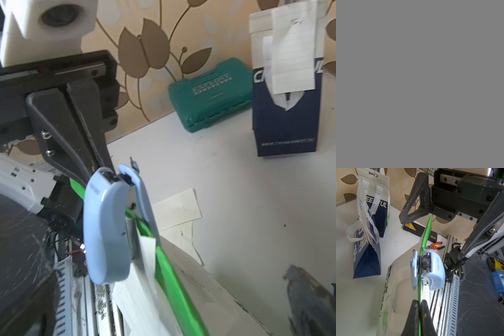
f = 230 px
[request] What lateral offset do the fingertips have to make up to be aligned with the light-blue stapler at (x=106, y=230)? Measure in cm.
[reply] 3.4 to the left
